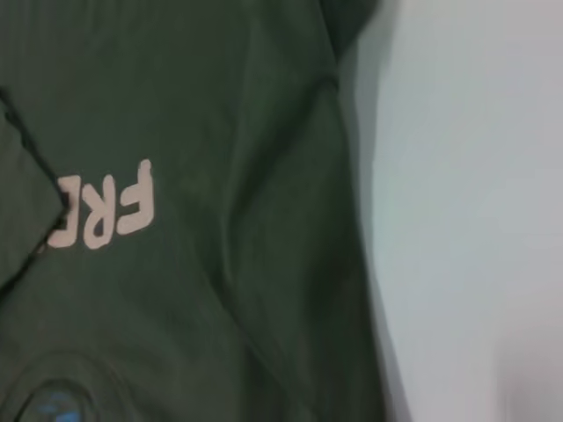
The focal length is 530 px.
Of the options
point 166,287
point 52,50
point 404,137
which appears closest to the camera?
point 404,137

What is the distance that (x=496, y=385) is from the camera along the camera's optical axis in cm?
20.6

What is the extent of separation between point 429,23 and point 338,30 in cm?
4.6

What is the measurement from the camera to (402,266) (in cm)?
23.6

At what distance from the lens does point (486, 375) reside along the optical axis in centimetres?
20.8

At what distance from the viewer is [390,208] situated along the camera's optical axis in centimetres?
24.5

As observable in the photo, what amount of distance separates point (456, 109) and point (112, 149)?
242 mm

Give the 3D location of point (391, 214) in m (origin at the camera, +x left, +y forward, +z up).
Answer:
(-0.048, 0.244, -0.001)

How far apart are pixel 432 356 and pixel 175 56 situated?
249mm

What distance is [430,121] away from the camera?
0.791 ft

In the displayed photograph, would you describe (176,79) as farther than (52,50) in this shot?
No

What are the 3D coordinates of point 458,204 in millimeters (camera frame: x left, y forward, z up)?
(-73, 227, 3)

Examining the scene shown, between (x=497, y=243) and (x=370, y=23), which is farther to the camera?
(x=370, y=23)

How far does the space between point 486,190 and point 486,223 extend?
0.014 meters

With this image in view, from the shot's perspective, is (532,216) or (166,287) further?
(166,287)

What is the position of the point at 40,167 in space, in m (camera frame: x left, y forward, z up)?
(0.194, 0.424, 0.035)

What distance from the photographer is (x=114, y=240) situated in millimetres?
355

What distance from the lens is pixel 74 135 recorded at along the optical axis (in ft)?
1.331

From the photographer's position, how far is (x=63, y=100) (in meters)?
0.423

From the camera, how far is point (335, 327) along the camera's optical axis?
245 mm

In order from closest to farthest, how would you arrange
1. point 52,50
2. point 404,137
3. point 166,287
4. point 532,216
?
point 532,216 < point 404,137 < point 166,287 < point 52,50

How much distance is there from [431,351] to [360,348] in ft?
0.107

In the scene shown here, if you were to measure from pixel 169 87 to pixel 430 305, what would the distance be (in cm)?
22.3
